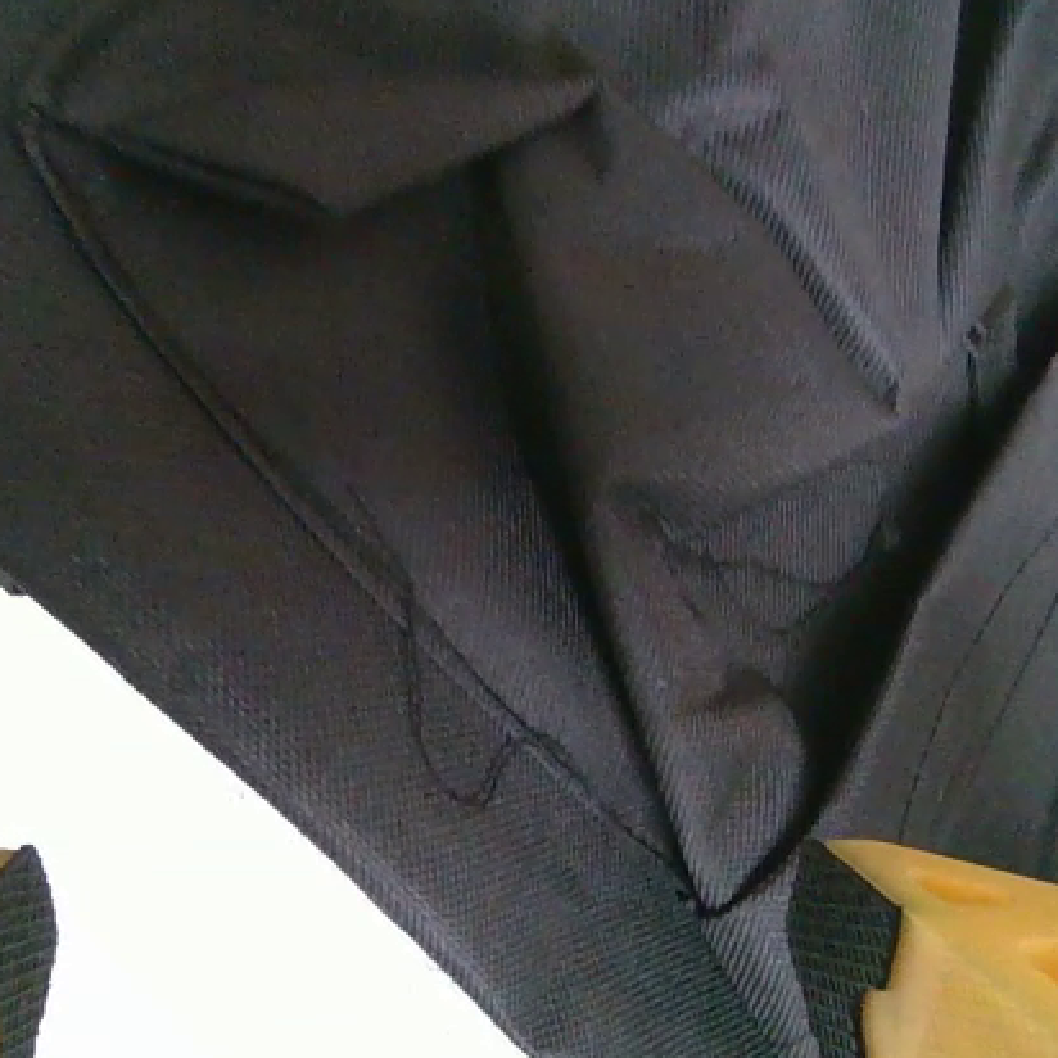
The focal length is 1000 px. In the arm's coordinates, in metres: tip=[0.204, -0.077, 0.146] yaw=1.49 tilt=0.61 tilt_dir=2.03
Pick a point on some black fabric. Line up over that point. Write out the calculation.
Black fabric: at (486, 340)
Going straight down, the gripper lands at: (305, 789)
Gap right in the picture ≈ 0.029 m
Gap up in the picture ≈ 0.052 m
Picture right, in the arm's axes = (cos(yaw), sin(yaw)) = (cos(1.49), sin(1.49)) = (0.081, 0.997)
Picture up, in the arm's axes = (-sin(yaw), cos(yaw)) = (-0.997, 0.081)
Move = gap right × picture right + gap up × picture up = 0.029 × (0.081, 0.997) + 0.052 × (-0.997, 0.081) = (-0.049, 0.033) m
New position = tip + move = (0.204, -0.077) + (-0.049, 0.033) = (0.155, -0.044) m
Distance to move = √((-0.049)² + 0.033²) = 0.059 m
Lined up already (within 0.02 m)? 0.059 ≥ 0.02, so no
